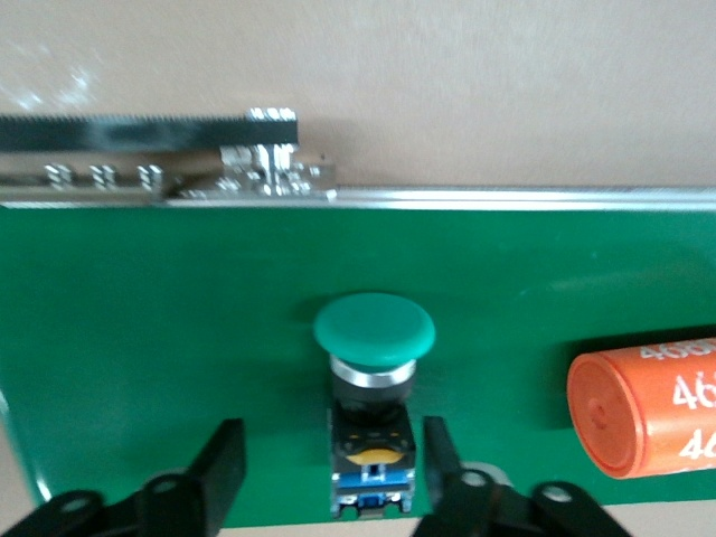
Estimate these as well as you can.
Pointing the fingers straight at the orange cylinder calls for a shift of 10.6 cm right and 2.0 cm up.
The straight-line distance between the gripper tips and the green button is 5.0 cm.
